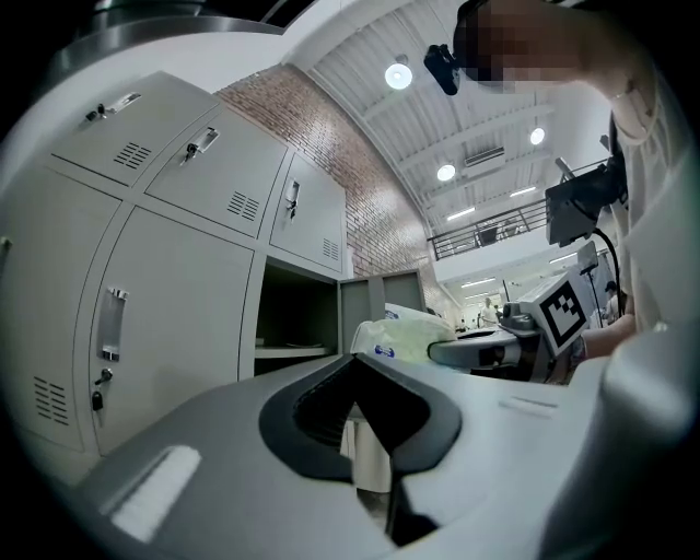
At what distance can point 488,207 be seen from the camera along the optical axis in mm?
4333

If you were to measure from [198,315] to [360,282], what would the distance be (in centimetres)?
42.4

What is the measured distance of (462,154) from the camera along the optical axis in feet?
11.011

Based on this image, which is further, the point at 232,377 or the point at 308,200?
the point at 308,200

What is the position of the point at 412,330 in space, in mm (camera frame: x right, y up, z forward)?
(81, -69, 202)

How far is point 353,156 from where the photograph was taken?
2.109 meters

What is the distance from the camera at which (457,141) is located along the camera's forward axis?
2.993 meters

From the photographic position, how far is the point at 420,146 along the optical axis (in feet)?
11.001

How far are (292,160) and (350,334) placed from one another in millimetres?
627

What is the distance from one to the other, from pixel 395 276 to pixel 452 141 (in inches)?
193.16

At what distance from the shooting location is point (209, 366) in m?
0.208

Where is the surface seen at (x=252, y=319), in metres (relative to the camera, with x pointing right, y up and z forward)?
(-0.196, -0.083, 0.296)

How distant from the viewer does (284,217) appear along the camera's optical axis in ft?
1.394

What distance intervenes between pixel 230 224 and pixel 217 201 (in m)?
0.062

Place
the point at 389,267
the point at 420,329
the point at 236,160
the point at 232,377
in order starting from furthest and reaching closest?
1. the point at 389,267
2. the point at 236,160
3. the point at 232,377
4. the point at 420,329

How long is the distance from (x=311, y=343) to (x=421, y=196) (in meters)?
5.367

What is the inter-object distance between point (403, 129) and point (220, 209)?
178.80 inches

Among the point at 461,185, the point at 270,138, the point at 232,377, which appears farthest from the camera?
the point at 461,185

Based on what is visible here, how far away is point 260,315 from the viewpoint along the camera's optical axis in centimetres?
58.0

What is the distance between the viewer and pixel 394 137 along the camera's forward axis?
3.178 metres

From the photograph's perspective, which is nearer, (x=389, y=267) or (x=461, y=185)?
(x=389, y=267)

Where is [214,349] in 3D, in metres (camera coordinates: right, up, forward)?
(-0.234, -0.124, 0.225)
